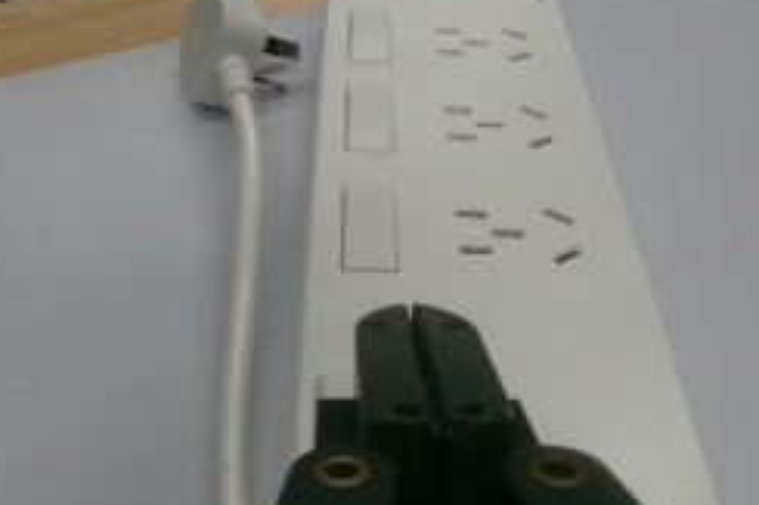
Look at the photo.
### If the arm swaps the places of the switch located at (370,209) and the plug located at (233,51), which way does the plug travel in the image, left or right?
right

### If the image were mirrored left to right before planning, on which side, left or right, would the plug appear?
right

